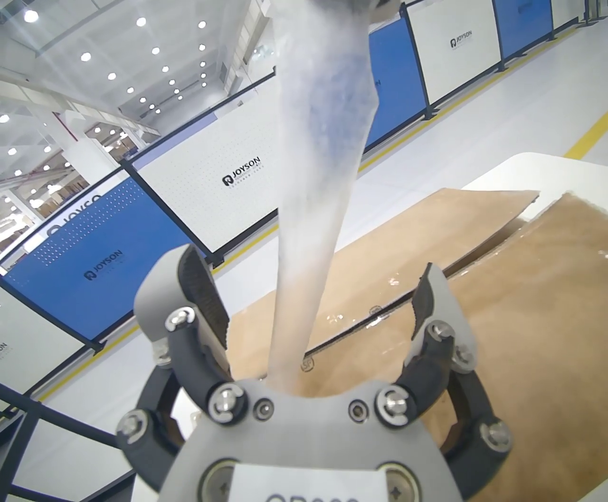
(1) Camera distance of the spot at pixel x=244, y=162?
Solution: Depth: 209.7 centimeters.
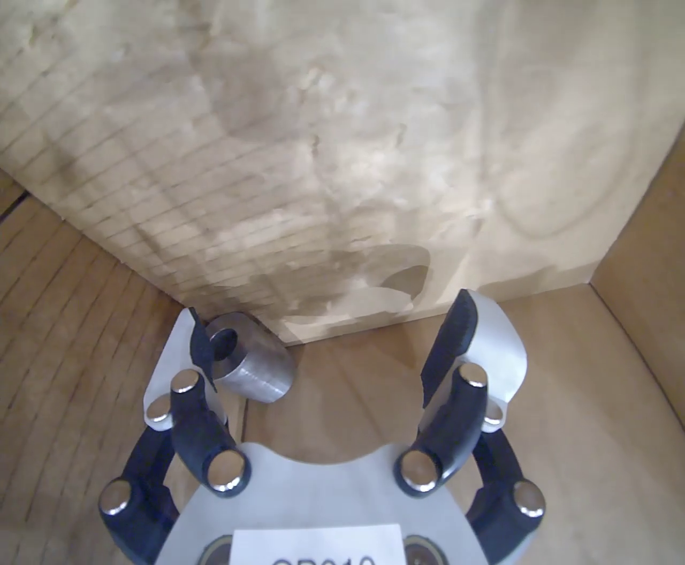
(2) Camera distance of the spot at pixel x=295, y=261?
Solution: Depth: 14.6 centimeters.
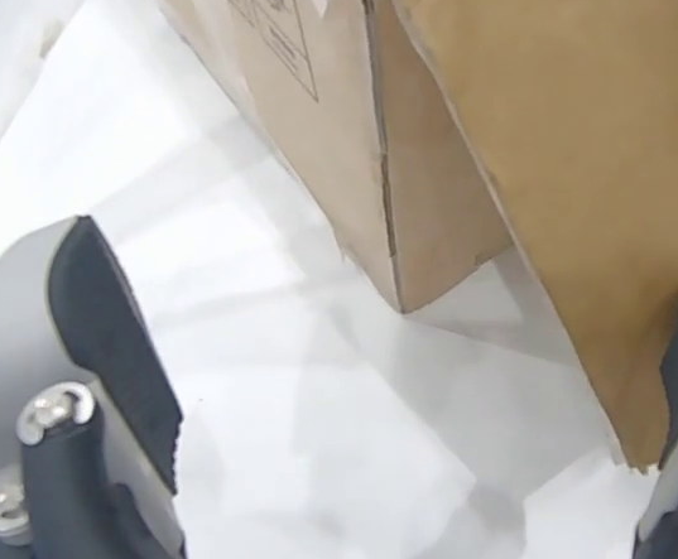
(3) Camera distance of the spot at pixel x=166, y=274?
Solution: Depth: 26.9 centimeters.
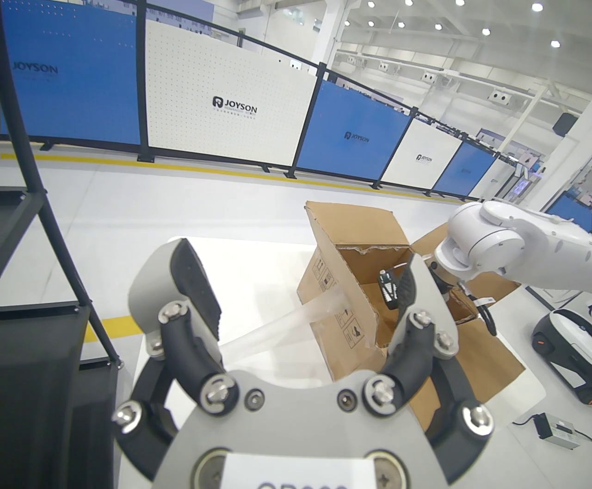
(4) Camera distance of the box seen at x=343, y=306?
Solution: Depth: 38.0 centimeters.
